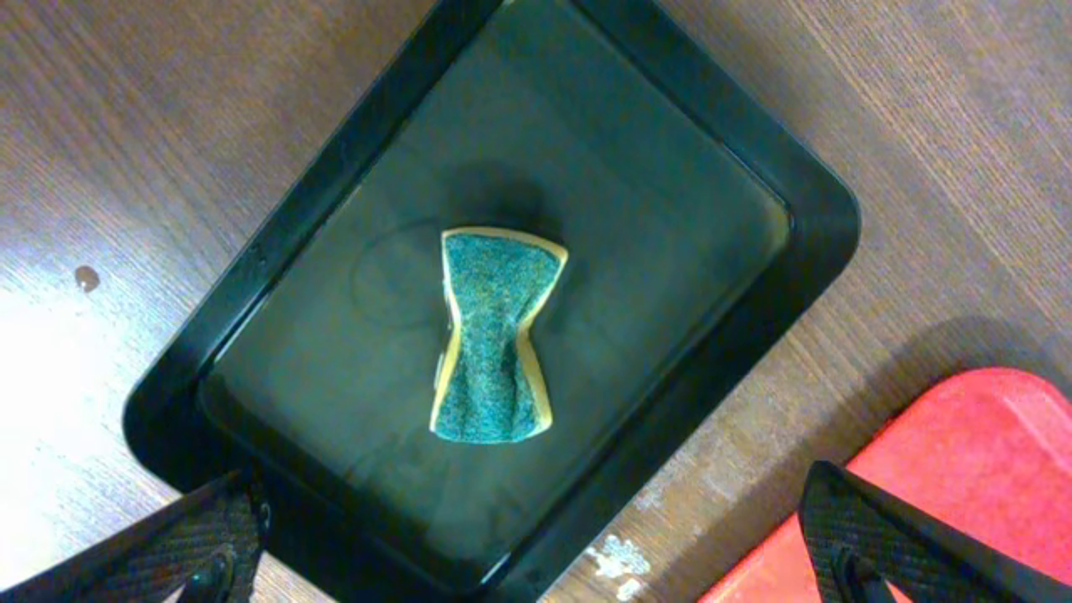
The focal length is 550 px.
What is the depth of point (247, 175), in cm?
24.5
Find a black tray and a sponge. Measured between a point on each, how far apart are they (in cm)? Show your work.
Black tray: pixel (553, 124), depth ≈ 24.6 cm
Sponge: pixel (505, 265), depth ≈ 22.6 cm
Difference across the image ≈ 6.8 cm
Depth difference = 24.6 - 22.6 = 2.0 cm
Straight-line distance = sqrt(difference across the image^2 + depth difference^2) = sqrt(6.8^2 + 2.0^2) = 7.1 cm
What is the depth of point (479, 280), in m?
0.227
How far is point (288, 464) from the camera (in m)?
0.265
